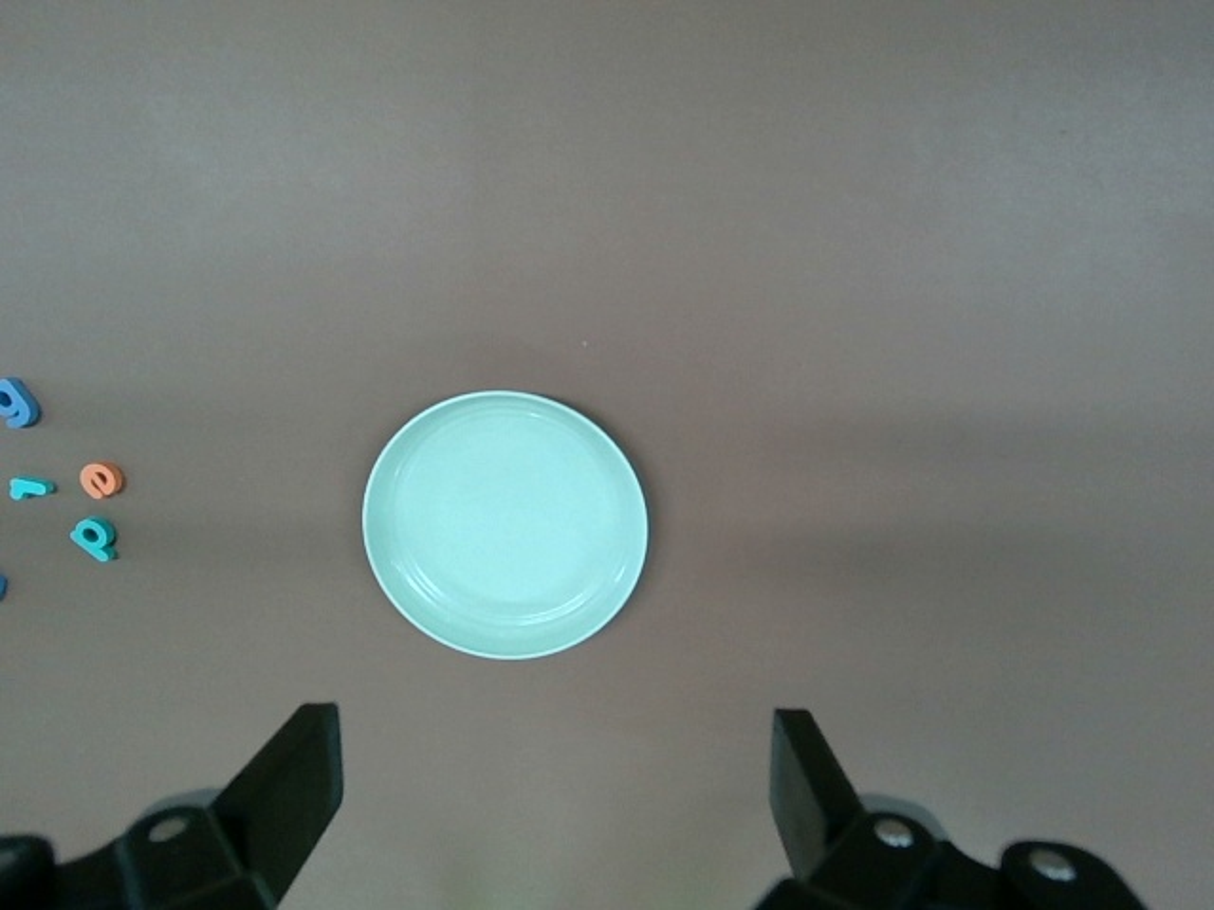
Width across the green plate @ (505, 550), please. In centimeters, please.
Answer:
Approx. 20 cm
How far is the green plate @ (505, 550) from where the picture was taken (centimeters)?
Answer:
Approx. 54 cm
